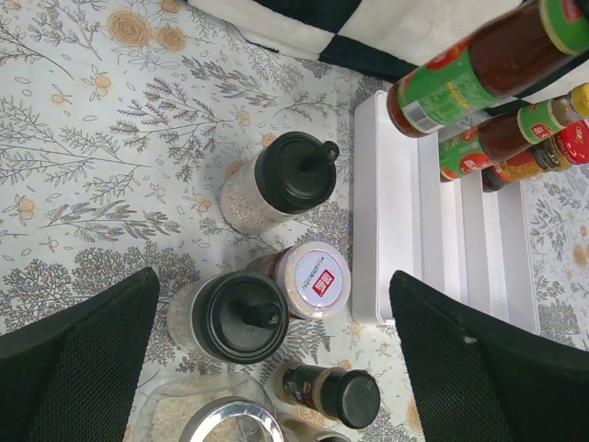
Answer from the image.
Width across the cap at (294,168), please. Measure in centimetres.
6.4
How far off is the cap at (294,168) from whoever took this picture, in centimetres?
29.8
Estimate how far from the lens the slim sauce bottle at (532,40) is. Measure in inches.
9.3
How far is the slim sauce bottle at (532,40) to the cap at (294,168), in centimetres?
16.9
